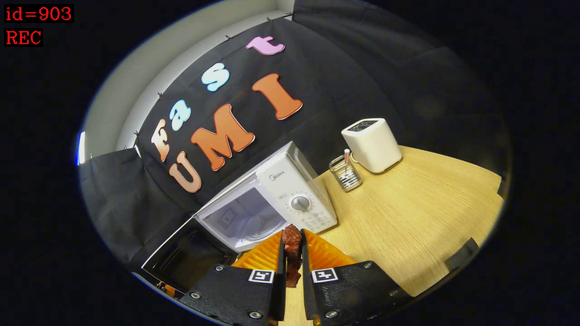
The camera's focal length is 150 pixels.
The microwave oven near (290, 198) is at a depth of 29.9cm.
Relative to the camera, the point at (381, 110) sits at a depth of 61.5cm.
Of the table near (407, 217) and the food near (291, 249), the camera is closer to the food.
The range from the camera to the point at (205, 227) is 38.3cm.
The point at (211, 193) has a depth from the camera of 84.6cm.
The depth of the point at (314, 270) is 6.7cm.
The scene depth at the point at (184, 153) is 76.6cm.
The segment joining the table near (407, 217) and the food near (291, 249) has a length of 24.4cm.
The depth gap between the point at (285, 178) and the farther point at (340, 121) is 38.2cm.
